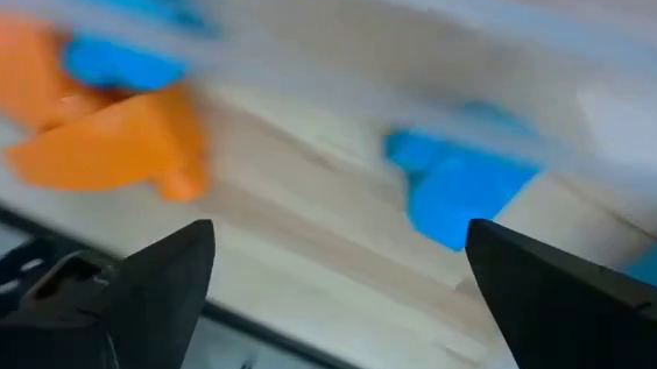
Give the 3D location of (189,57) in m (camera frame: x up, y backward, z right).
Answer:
(0.055, -0.161, -0.061)

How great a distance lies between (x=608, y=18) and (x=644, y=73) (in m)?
0.031

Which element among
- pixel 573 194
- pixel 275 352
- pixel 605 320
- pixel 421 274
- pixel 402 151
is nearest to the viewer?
pixel 605 320

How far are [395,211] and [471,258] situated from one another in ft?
0.338

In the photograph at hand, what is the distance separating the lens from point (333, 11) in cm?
16.6

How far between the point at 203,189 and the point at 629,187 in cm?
21.4

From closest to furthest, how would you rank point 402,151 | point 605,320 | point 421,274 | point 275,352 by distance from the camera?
point 605,320
point 402,151
point 421,274
point 275,352

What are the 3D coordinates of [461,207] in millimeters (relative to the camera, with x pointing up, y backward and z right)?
(-10, -169, 58)

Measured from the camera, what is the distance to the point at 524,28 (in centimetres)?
16.1

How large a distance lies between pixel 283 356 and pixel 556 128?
8.98 inches

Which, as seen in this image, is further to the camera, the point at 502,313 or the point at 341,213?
the point at 341,213

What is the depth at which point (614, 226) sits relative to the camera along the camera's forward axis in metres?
0.201

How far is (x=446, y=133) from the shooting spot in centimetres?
18.7

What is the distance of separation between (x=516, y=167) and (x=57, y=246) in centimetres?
27.7

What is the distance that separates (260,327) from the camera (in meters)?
0.269

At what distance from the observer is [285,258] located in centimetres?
23.6

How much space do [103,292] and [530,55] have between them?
0.179 meters

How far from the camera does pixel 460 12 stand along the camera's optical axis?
161 millimetres

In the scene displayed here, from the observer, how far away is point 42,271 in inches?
8.86

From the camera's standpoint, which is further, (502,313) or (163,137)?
(163,137)

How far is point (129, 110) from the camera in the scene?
165 mm

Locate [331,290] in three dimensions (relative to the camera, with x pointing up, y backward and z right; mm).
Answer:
(-67, -244, 2)

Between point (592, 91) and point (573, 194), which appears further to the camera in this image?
point (573, 194)
